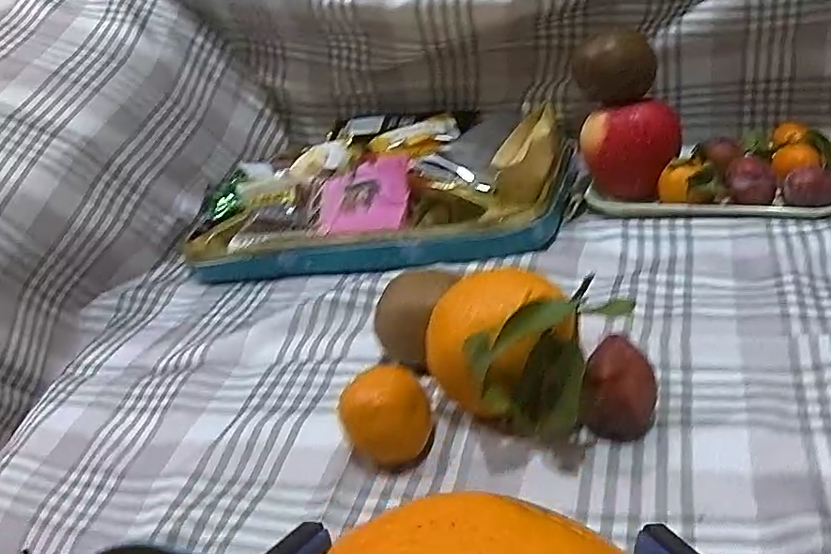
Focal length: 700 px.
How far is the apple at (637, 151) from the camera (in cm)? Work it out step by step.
Actual size ≈ 7.1 cm
Endpoints: (586, 163), (681, 141)
Size in the image = √((681 - 586)² + (163 - 141)²) = 98 px
Depth = focal length · actual size / size in the image = 700 · 7.1 / 98 = 50.7 cm
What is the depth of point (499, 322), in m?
0.294
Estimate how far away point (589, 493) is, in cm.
28.8
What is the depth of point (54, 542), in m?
0.311
